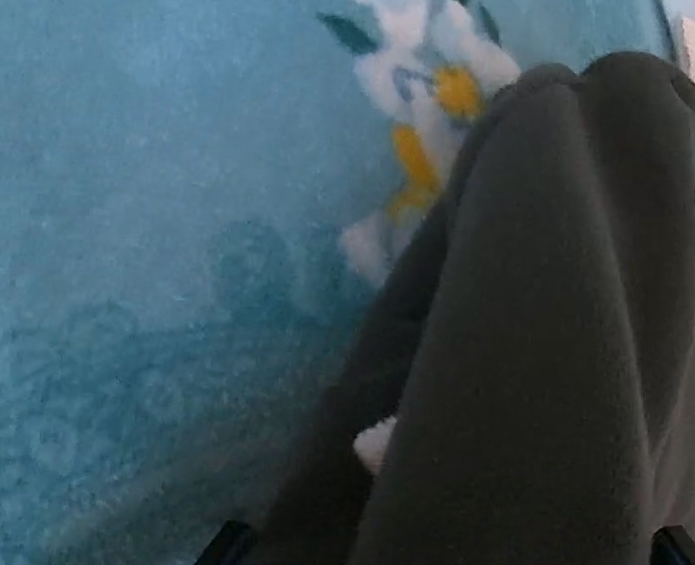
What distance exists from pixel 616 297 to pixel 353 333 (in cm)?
6.5

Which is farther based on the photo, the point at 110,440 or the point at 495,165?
the point at 495,165

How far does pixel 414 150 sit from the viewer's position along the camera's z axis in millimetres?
144

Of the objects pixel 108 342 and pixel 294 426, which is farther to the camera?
pixel 294 426

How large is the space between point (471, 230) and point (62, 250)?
8.4 centimetres

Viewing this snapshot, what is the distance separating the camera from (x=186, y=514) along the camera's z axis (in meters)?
0.104

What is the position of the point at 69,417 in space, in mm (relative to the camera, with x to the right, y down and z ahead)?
(-56, 24, 89)

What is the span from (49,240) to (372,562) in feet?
0.273

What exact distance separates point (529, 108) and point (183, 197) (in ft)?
0.288

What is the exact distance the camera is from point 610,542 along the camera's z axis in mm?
73

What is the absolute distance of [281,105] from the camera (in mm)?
117

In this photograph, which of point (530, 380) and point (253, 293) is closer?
point (530, 380)

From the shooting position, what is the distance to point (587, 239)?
0.336 feet

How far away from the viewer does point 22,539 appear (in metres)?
0.079

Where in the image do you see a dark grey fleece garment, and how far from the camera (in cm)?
[525,338], 9.3 cm

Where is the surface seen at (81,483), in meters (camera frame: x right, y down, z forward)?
(-0.056, 0.037, 0.090)

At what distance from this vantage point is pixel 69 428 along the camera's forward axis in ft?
0.291

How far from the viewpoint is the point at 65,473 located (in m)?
0.088
